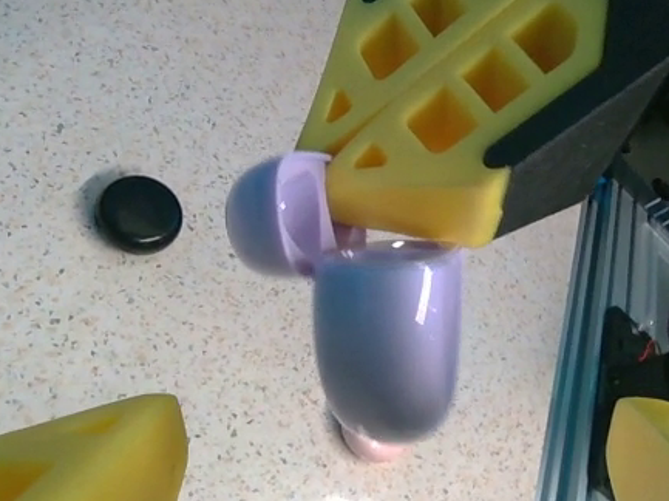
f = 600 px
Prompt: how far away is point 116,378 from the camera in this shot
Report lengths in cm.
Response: roughly 33.3 cm

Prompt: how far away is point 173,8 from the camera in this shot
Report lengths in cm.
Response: roughly 46.1 cm

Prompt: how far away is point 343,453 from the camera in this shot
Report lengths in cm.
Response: roughly 38.4 cm

